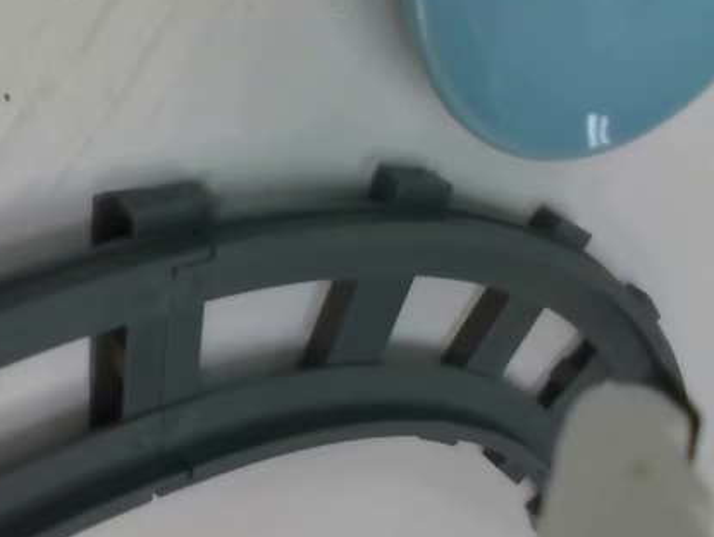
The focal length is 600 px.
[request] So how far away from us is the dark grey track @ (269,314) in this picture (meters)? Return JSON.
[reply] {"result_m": 0.104}
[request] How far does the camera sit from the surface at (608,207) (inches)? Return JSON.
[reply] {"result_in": 5.7}
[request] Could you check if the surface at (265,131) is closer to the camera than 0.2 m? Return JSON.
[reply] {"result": true}
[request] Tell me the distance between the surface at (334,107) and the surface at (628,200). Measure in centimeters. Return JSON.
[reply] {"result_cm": 8.4}
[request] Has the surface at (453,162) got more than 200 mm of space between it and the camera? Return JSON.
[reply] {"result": false}
